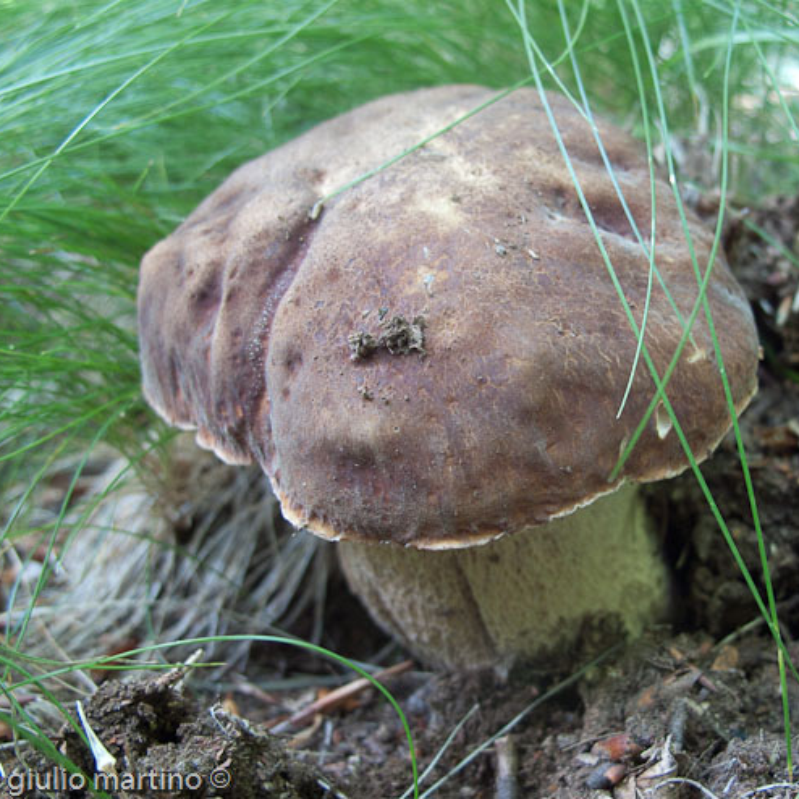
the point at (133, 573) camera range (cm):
28.6
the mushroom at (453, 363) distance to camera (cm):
17.4
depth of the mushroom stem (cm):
22.0
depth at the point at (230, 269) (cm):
20.2
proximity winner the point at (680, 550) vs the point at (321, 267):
point at (321, 267)
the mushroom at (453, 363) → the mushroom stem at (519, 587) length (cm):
6.4
